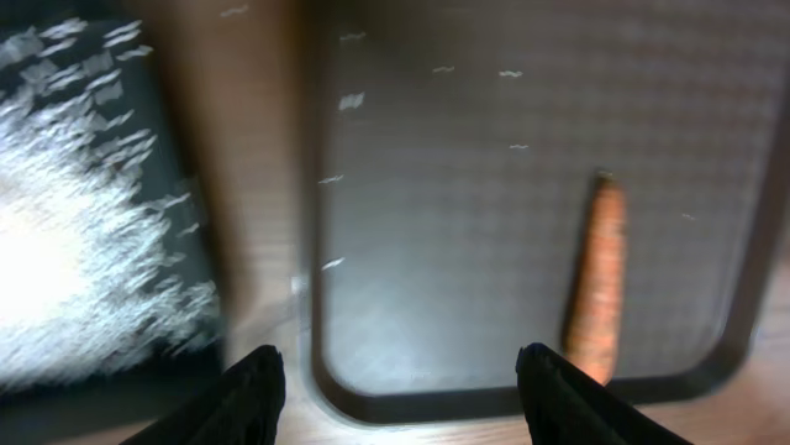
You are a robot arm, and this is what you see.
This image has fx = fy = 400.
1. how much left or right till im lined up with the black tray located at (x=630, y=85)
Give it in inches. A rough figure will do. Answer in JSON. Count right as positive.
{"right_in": 5}
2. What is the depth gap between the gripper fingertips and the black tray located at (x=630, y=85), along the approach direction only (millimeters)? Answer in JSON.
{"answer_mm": 167}
